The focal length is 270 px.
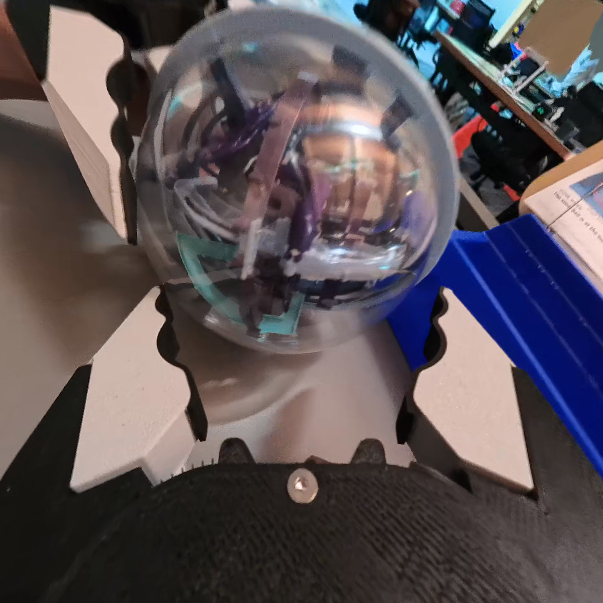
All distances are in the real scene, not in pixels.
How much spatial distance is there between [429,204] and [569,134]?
72.96 inches

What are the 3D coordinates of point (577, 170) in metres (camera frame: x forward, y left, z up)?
(0.321, -0.333, 0.158)

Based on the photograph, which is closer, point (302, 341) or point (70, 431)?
point (70, 431)

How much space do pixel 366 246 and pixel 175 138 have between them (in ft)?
0.270

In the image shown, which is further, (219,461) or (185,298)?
(185,298)

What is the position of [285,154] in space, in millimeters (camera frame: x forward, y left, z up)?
(93, 6, 51)

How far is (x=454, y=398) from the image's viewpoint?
70 mm

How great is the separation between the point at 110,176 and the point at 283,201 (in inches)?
2.43

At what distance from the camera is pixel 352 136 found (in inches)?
3.75

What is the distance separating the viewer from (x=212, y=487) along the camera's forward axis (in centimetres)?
4.9

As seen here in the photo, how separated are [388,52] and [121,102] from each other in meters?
0.114

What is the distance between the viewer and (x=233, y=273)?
105mm

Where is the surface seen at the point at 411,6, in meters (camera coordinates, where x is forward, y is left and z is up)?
(2.558, -1.057, 2.845)

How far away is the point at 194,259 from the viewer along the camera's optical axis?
0.106 m

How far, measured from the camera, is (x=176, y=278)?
115 mm

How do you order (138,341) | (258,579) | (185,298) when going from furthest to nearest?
(185,298), (138,341), (258,579)

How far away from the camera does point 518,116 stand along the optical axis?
140.4cm

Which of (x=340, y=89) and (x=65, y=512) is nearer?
(x=65, y=512)

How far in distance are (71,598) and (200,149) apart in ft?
0.372

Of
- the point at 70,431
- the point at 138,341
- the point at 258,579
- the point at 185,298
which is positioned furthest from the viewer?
the point at 185,298

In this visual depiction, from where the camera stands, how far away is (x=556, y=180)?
330mm

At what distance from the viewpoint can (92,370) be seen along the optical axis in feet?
0.255

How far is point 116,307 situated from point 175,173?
12.1 centimetres
